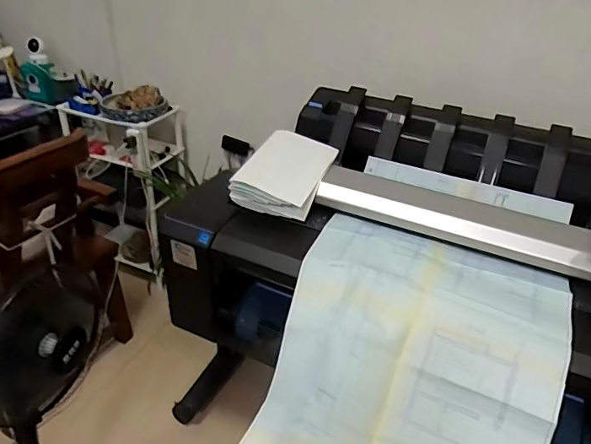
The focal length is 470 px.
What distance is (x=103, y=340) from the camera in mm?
1968

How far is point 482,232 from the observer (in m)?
1.26

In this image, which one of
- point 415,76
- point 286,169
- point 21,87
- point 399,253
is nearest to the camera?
point 399,253

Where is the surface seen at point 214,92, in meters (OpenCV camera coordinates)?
(-0.367, -0.587, 2.149)

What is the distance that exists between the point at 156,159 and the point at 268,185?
0.90m

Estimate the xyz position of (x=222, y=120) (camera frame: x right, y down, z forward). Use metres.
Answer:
(-0.323, -0.452, 2.110)

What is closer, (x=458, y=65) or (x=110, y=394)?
(x=458, y=65)

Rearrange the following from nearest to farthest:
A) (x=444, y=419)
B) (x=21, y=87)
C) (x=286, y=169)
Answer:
(x=444, y=419), (x=286, y=169), (x=21, y=87)

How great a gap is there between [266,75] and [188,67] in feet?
1.16

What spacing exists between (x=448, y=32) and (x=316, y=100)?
766 millimetres

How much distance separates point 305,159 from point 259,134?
2.827 feet

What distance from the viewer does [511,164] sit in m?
1.41

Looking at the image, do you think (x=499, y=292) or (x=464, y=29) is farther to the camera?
(x=464, y=29)

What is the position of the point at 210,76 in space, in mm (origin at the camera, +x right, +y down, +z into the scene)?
(-385, -657, 2143)

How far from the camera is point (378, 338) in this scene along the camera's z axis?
3.273 ft

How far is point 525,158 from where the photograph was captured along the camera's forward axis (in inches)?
55.48

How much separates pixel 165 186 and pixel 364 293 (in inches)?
47.00

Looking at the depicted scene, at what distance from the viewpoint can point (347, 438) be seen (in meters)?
0.93

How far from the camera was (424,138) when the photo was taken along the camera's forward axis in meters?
1.50

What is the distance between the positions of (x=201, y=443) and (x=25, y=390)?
2.890ft

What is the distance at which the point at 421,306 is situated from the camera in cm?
102.7

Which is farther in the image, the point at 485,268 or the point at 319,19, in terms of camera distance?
the point at 319,19

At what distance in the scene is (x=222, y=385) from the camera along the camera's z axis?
1856mm
